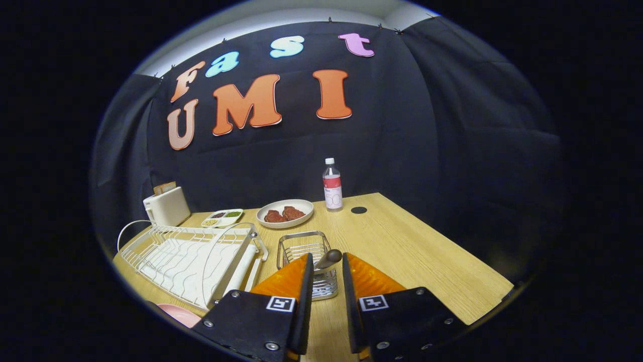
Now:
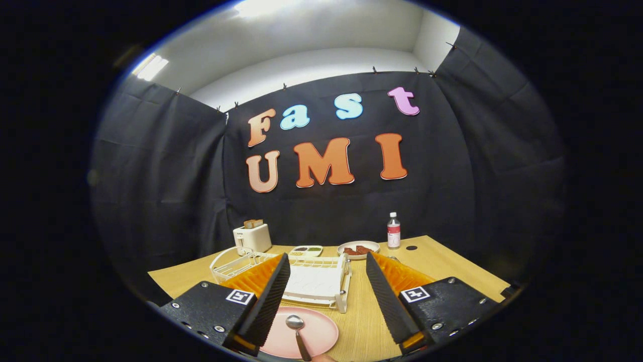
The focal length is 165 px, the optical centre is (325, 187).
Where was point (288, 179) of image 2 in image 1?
[205, 128]
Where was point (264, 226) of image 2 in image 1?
[176, 190]
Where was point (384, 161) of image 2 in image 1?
[322, 98]
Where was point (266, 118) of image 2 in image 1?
[194, 71]
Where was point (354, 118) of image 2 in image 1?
[291, 56]
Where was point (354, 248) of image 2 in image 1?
[281, 211]
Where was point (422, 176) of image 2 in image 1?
[371, 119]
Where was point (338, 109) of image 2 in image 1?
[274, 49]
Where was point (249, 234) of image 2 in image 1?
[156, 202]
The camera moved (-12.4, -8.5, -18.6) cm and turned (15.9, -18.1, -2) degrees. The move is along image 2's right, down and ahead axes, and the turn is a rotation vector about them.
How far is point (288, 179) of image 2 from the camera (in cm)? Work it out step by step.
In image 1: (205, 128)
Lens distortion: too large to triangulate
Estimated depth ≈ 100.6 cm
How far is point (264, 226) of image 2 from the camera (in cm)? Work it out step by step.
In image 1: (176, 190)
Lens distortion: too large to triangulate
Estimated depth ≈ 80.8 cm
